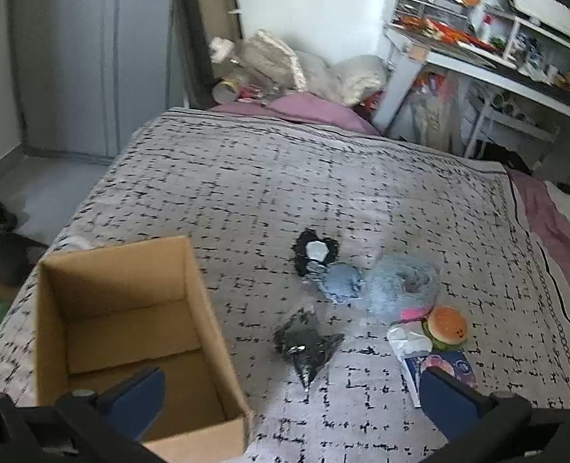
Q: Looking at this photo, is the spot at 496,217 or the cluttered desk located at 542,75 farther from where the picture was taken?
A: The cluttered desk located at 542,75
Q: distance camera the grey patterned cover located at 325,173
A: 28.0 inches
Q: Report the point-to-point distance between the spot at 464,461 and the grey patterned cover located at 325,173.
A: 26.3 inches
